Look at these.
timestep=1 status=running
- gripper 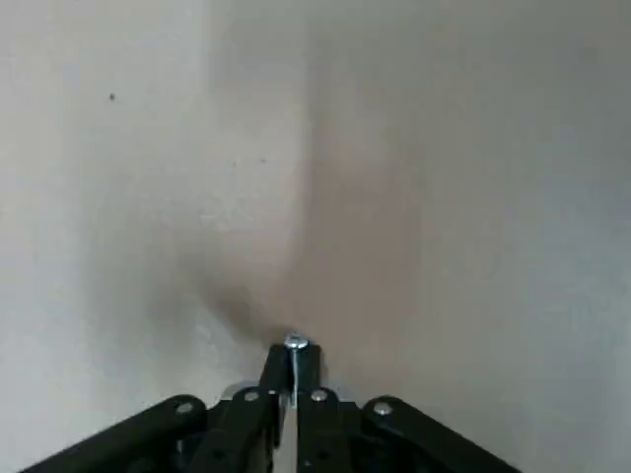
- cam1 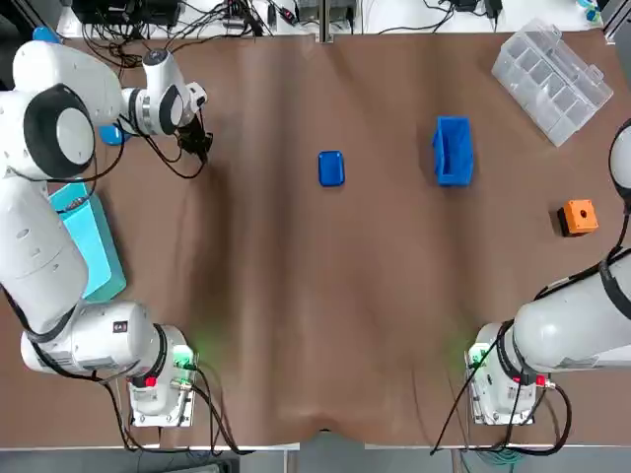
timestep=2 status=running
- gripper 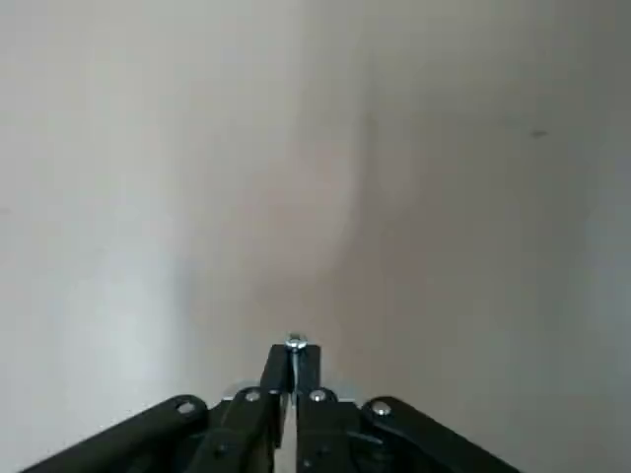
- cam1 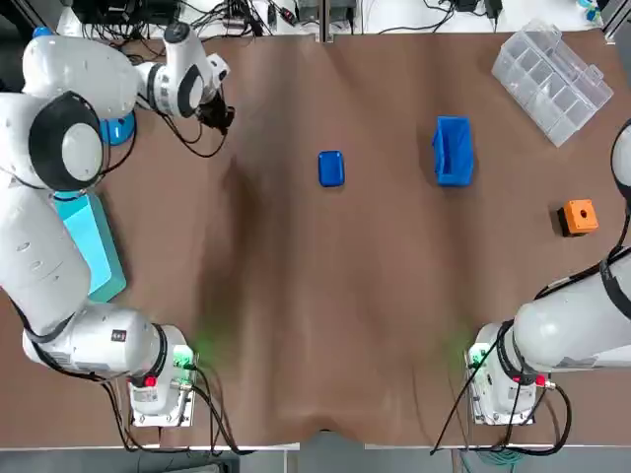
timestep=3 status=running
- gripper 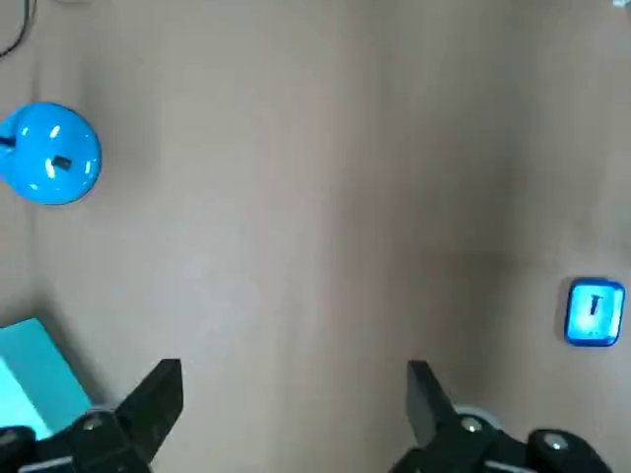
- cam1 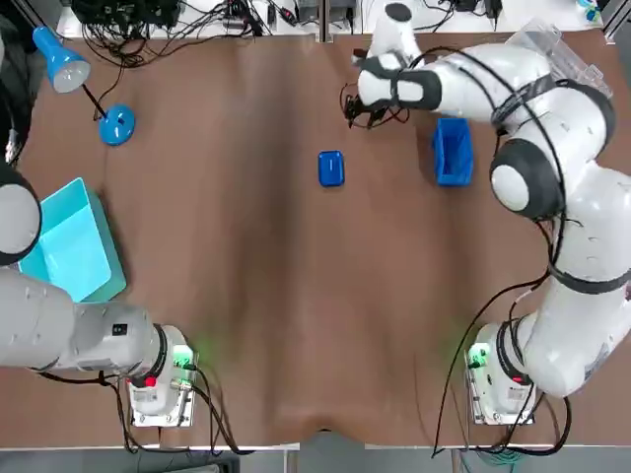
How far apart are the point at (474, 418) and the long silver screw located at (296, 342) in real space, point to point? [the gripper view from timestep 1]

About 0.087 m

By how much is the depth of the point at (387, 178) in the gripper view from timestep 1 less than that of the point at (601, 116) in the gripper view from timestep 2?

0.069 m

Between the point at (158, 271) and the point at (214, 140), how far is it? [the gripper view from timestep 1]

About 0.055 m

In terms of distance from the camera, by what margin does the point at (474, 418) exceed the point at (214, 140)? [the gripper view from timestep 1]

About 0.028 m

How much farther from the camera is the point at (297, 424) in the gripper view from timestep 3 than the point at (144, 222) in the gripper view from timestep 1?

0.471 m

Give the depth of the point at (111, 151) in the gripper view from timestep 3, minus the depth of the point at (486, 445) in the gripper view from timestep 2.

0.324 m

